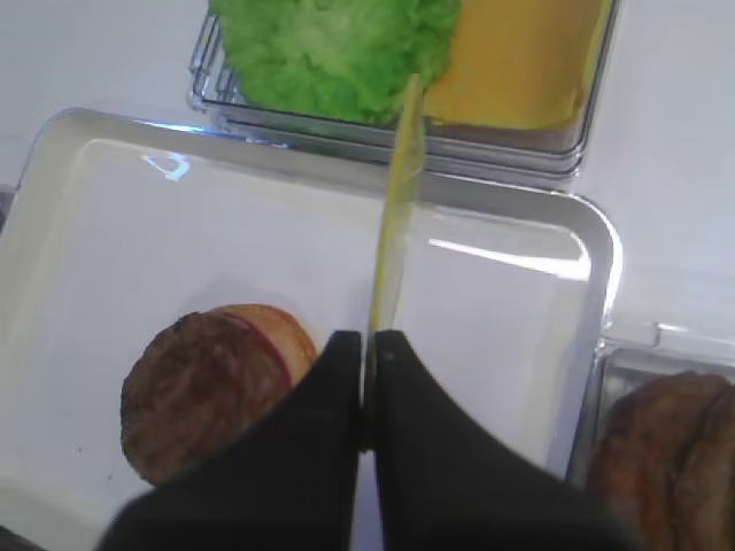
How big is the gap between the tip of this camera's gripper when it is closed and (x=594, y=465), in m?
0.13

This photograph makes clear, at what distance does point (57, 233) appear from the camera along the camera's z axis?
0.38 m

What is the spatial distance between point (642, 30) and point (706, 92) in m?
0.05

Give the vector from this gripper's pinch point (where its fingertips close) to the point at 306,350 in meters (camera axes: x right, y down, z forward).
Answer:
(-0.033, 0.023, 0.171)

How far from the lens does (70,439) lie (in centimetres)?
34.6

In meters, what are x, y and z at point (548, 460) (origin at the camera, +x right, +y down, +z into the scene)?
(0.082, 0.094, 0.262)

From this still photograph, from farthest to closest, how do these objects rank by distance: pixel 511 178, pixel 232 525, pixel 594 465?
1. pixel 511 178
2. pixel 594 465
3. pixel 232 525

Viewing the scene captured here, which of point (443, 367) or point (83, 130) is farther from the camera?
point (83, 130)

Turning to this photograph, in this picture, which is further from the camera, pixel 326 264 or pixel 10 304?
pixel 10 304

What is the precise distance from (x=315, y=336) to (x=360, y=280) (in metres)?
0.04

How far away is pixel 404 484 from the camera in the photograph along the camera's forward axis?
6.2cm

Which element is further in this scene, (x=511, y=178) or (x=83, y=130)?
(x=83, y=130)

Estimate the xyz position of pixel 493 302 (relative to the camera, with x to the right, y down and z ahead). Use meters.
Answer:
(0.062, 0.022, 0.284)

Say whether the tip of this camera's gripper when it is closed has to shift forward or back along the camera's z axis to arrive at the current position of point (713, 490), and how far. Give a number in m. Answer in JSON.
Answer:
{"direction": "forward", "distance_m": 0.069}

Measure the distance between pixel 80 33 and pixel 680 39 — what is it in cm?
39.6

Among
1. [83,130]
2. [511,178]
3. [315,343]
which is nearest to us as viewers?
[511,178]

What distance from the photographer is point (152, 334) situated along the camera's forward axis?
1.125 feet

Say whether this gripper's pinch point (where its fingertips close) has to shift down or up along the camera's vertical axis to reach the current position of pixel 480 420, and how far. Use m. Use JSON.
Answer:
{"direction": "down", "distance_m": 0.054}

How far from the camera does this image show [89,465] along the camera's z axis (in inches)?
13.30

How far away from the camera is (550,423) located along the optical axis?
0.868ft

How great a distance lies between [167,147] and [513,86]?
0.23 m

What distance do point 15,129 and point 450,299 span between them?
1.143 feet

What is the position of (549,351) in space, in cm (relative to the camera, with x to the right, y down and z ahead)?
(8.6, 4.5, 27.1)

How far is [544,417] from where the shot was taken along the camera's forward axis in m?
0.27

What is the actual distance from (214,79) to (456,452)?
10.62 inches

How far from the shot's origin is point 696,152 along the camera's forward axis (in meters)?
0.27

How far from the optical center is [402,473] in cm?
6.5
